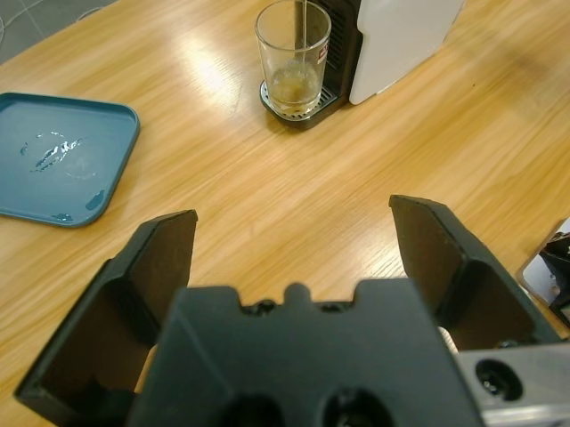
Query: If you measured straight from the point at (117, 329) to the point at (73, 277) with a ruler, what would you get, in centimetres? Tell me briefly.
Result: Best guess: 27.8 cm.
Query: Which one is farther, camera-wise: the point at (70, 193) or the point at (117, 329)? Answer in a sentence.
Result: The point at (70, 193) is the more distant one.
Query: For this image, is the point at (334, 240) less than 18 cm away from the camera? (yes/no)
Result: no
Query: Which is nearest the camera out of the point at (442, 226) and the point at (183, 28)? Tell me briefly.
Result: The point at (442, 226), by the look of it.
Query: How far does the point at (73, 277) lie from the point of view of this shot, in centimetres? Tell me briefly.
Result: Roughly 28.2 cm.
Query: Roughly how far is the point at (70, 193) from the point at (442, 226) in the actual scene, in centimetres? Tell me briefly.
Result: About 38.5 cm apart.
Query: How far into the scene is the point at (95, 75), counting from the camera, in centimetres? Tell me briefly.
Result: About 37.3 cm.
